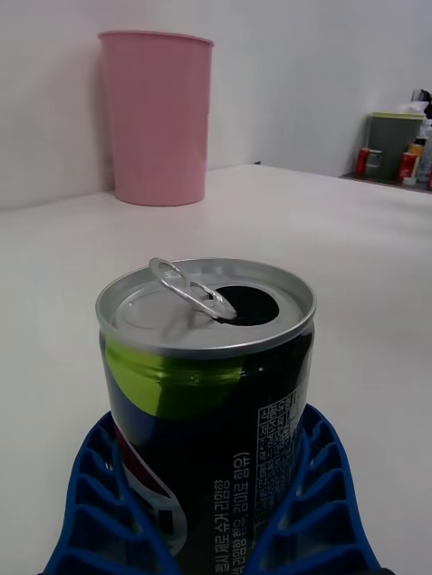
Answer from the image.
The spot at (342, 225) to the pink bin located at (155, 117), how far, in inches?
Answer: 12.0 inches
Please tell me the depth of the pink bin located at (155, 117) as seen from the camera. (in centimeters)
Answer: 49.6 centimeters
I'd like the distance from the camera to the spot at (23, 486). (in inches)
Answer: 6.3 inches
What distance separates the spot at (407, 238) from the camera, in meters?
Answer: 0.475 meters
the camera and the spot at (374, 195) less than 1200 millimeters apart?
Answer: yep
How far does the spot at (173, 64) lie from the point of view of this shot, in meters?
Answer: 0.466 meters
